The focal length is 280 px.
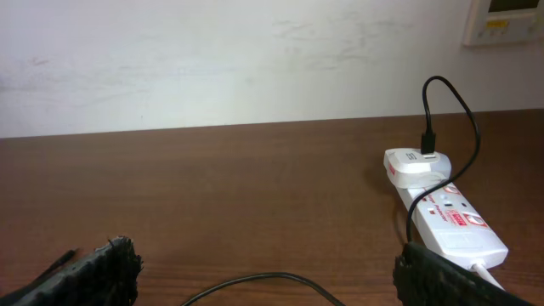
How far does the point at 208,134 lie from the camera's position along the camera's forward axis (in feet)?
1.999

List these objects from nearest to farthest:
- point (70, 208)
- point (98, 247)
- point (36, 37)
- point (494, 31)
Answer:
point (98, 247) → point (70, 208) → point (494, 31) → point (36, 37)

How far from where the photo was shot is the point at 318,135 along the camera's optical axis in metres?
0.561

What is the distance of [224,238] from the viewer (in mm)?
336

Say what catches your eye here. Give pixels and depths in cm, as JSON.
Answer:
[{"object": "white wall panel", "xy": [506, 19], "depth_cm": 50.4}]

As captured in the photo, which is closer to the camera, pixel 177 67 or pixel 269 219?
pixel 269 219

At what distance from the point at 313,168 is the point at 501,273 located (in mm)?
262

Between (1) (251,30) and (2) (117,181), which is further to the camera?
(1) (251,30)

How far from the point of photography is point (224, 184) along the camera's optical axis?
43.8 cm

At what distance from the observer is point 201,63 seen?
58.1 centimetres

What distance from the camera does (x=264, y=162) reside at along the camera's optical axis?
487 millimetres

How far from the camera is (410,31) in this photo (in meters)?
0.530

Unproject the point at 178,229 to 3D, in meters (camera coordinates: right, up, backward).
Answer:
(-0.118, -0.100, -0.354)

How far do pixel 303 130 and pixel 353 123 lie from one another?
0.111 meters

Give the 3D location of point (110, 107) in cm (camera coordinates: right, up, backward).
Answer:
(-37.0, 10.4, -64.1)

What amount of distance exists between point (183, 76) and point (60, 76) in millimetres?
280

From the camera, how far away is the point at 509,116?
0.562 meters
